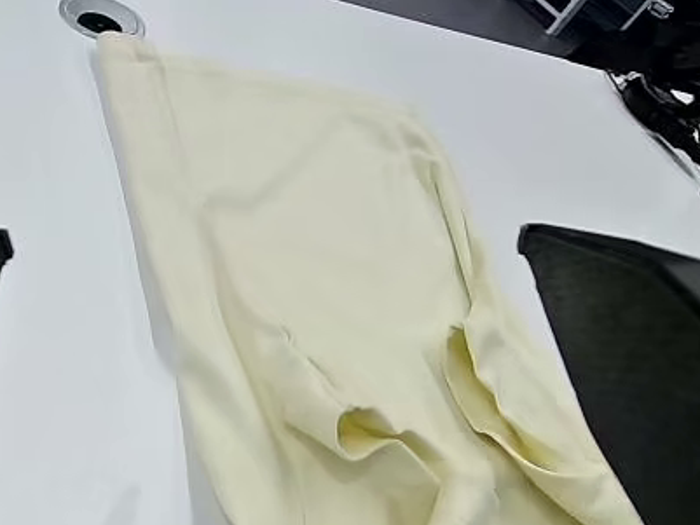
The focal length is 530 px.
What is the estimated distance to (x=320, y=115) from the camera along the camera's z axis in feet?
1.35

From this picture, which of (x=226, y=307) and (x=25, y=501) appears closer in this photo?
(x=25, y=501)

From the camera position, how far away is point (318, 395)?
25.8 centimetres

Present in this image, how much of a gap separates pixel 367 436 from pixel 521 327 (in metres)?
0.17

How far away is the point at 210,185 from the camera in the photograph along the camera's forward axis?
315mm

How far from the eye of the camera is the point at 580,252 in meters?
0.09

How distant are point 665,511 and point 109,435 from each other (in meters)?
0.20

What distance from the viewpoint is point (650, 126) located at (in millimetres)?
801

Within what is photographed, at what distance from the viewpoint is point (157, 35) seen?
373mm

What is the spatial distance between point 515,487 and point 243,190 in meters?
0.22

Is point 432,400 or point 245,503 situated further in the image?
point 432,400

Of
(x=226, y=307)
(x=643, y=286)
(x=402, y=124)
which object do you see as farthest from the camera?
(x=402, y=124)

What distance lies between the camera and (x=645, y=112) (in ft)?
2.62

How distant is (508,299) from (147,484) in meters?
0.27

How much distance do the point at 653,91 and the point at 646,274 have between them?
0.88 meters

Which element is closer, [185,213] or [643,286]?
[643,286]

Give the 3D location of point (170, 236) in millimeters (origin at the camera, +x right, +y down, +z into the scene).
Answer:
(-97, -14, 277)

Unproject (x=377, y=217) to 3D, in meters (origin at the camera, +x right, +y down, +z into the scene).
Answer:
(0.020, -0.033, 0.380)

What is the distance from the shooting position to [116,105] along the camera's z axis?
0.31m

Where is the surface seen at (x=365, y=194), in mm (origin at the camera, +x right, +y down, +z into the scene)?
(11, -51, 388)

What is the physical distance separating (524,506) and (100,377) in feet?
0.70

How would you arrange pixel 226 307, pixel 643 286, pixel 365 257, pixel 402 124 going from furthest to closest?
pixel 402 124
pixel 365 257
pixel 226 307
pixel 643 286

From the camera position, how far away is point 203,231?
0.954 feet
